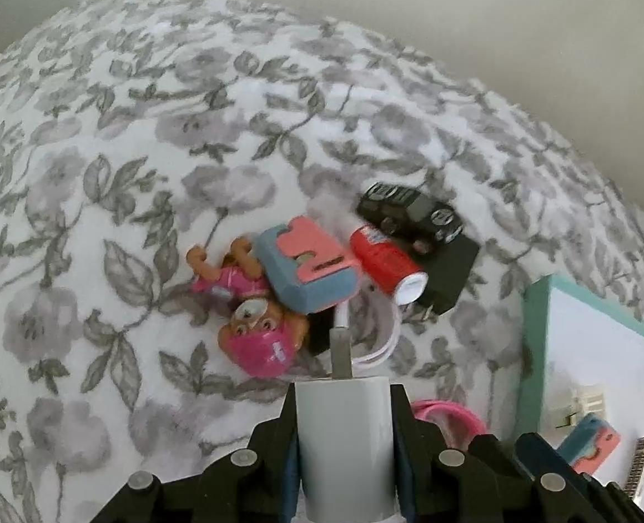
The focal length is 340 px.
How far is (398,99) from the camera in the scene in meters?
0.317

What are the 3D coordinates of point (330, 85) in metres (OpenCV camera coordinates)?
(0.006, -0.175, 0.307)

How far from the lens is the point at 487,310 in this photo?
22.7cm

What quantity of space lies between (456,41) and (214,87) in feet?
1.069

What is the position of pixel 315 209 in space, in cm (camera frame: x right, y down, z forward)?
(-0.5, -3.7, 23.9)

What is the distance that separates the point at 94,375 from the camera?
16.3 cm

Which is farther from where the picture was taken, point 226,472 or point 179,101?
point 179,101

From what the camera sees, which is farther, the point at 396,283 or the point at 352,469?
the point at 396,283

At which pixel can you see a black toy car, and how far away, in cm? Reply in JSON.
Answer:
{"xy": [411, 215], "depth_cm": 19.9}

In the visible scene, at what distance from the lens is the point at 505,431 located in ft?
0.619

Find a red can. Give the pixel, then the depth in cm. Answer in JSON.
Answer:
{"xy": [389, 265], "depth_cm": 18.1}

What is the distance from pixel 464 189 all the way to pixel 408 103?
11.5 cm

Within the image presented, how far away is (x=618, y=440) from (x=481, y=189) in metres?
0.236

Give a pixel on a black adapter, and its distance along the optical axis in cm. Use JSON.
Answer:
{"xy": [447, 270], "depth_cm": 20.5}

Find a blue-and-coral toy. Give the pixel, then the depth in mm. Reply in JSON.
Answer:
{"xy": [308, 270], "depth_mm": 162}

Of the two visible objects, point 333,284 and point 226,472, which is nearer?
point 226,472

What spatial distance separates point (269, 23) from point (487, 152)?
0.313 m

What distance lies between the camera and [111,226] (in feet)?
0.680

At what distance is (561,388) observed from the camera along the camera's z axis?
206mm

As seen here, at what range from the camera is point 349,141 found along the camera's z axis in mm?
273

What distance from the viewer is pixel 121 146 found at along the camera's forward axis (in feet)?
0.768

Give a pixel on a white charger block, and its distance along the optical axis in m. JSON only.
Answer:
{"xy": [347, 448], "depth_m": 0.079}
